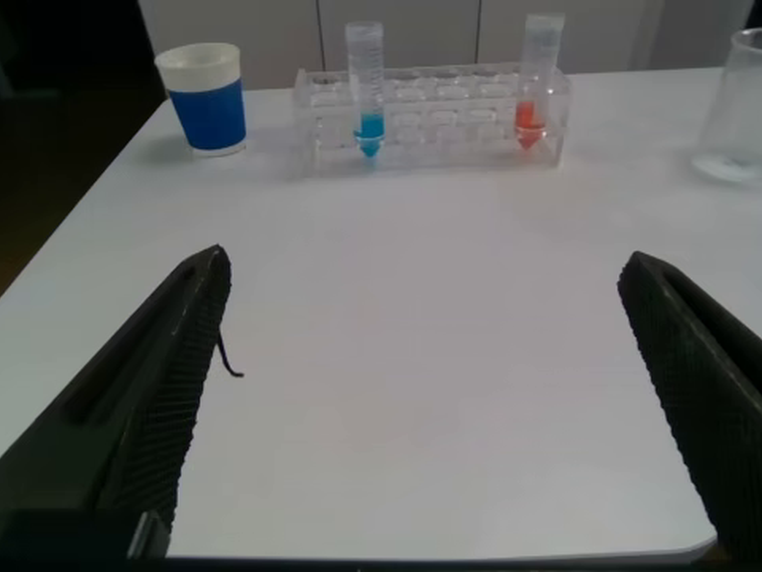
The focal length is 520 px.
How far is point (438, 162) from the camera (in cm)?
47.4
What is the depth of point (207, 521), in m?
0.229
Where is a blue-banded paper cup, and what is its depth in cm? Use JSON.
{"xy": [200, 65], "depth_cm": 44.5}
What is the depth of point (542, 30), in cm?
41.4
